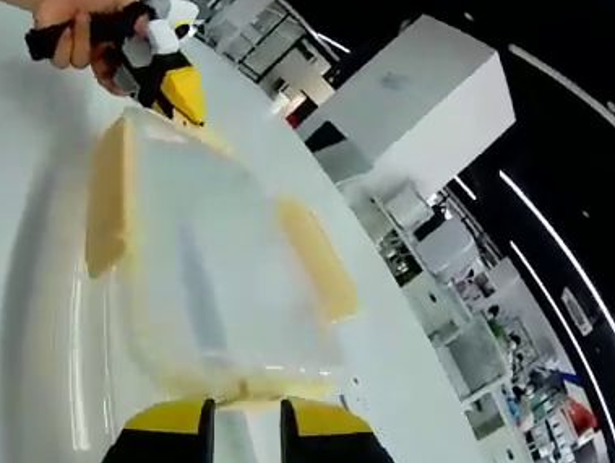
Operator: Quick sanity check: the surface at (309, 424) more than 6 cm out from the camera?
Robot: yes
Operator: Measure how far the surface at (166, 72) and the surface at (176, 30) are from each other. In centimeters, please.
Robot: 5.6
Operator: Please tell me whether the surface at (323, 124) or the surface at (23, 213) is farther from the camera.
Robot: surface at (323, 124)
Operator: farther from camera: the surface at (166, 72) or the surface at (424, 147)?
Robot: surface at (424, 147)
Operator: The surface at (23, 213) is how far from the surface at (7, 413) in centimeters?
Robot: 12.9
Operator: Depth reading at the surface at (7, 413) in centimeters?
Robot: 8.6
Operator: Report the point-to-point distance between the surface at (309, 424) and the surface at (424, 147). In centimeters, please.
Robot: 312.0
Operator: Tell me how far into the scene the surface at (176, 30) sits, measured from the camera. In centimeters, please.
Robot: 22.8
